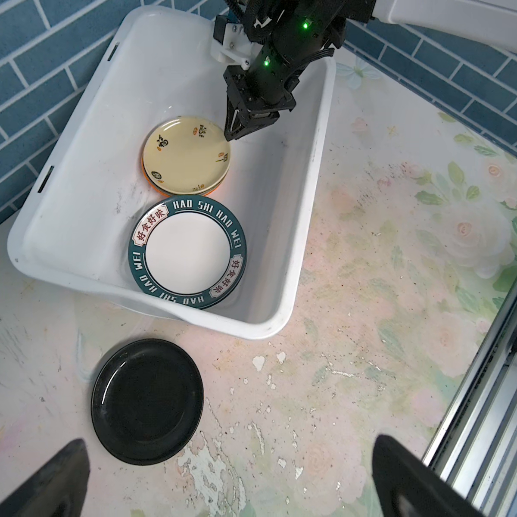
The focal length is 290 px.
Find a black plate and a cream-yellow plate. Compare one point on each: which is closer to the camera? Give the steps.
Black plate: pixel (146, 397), depth ~ 40.0 cm
Cream-yellow plate: pixel (186, 147), depth ~ 50.6 cm
Depths: 40.0 < 50.6
Closer to the camera: black plate
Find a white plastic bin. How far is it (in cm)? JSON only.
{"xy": [158, 78], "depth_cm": 48.3}
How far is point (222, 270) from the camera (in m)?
0.44
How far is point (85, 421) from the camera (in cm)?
39.6
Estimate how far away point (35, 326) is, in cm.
43.2
